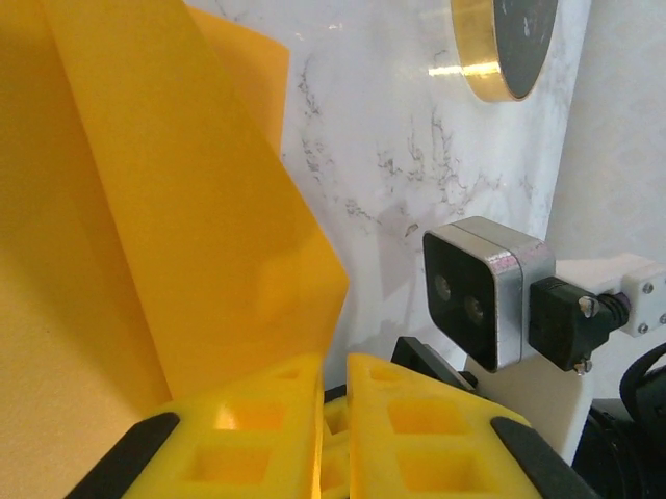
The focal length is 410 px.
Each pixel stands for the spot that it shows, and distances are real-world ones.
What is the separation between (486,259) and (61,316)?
0.365ft

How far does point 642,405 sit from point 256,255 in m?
0.17

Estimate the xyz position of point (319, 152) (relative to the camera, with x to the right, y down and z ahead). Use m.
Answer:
(-0.004, -0.034, 0.145)

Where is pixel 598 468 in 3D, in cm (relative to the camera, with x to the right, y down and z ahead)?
(10.3, 8.5, 15.6)

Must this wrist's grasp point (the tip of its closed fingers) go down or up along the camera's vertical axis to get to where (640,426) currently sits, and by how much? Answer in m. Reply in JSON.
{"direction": "down", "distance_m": 0.043}

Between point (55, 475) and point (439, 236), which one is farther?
point (439, 236)

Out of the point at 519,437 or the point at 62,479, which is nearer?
the point at 519,437

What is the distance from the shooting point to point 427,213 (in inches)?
8.94

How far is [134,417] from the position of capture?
10.4 cm

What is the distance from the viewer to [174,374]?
0.10 m

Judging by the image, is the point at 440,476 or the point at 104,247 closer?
the point at 440,476

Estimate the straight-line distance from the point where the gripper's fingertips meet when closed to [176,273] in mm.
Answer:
45

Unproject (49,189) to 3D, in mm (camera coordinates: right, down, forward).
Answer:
(-56, -12, 80)

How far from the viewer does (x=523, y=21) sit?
242mm

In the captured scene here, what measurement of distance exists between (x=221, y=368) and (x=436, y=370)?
9.1cm

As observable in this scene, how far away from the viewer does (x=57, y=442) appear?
3.54 inches

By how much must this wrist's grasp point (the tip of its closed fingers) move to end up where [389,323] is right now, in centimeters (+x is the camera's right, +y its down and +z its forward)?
(3.0, 1.0, 11.9)

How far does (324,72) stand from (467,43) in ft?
0.39

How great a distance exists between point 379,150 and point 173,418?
0.458 feet

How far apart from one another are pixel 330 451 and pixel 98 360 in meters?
0.07

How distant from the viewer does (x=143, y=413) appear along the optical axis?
10.6 centimetres

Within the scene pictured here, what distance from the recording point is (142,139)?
85mm

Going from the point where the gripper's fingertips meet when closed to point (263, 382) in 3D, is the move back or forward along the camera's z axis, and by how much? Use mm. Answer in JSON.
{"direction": "back", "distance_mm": 20}

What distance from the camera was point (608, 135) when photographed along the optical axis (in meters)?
0.55

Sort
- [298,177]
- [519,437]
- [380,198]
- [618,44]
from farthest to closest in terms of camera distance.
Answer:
[618,44], [380,198], [298,177], [519,437]

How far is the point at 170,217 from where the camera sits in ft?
0.30

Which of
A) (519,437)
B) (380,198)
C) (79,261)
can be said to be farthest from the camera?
(380,198)
